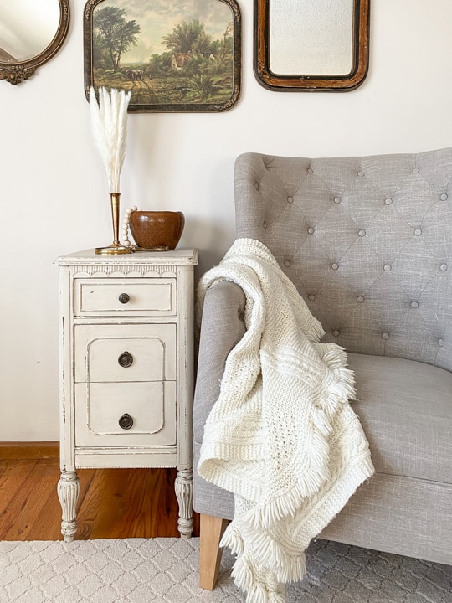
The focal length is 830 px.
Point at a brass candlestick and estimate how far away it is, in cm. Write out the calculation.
Position in the image: (115, 229)
Endpoints: (114, 253), (115, 193)
Apparent size = sqrt((115 - 114)**2 + (253 - 193)**2) = 60 px
Real size ~ 16.2 cm
Distance from the camera = focal length * real size / apparent size = 830 * 16.2 / 60 = 224.1 cm
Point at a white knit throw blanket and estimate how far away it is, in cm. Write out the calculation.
Position in the image: (278, 427)
Endpoints: (258, 241), (283, 600)
Apparent size = sqrt((283 - 258)**2 + (600 - 241)**2) = 360 px
Real size ~ 75.6 cm
Distance from the camera = focal length * real size / apparent size = 830 * 75.6 / 360 = 174.3 cm
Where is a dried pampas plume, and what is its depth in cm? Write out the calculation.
Position in the image: (110, 130)
Endpoints: (105, 88), (115, 192)
Apparent size = sqrt((115 - 105)**2 + (192 - 88)**2) = 104 px
Real size ~ 28.1 cm
Distance from the camera = focal length * real size / apparent size = 830 * 28.1 / 104 = 224.3 cm
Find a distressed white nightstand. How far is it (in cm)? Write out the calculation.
Position in the image: (127, 368)
Endpoints: (72, 538), (130, 255)
Apparent size = sqrt((130 - 72)**2 + (538 - 255)**2) = 289 px
Real size ~ 72.2 cm
Distance from the camera = focal length * real size / apparent size = 830 * 72.2 / 289 = 207.4 cm
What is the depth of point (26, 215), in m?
2.459
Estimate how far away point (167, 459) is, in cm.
209.4
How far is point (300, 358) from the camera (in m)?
1.861
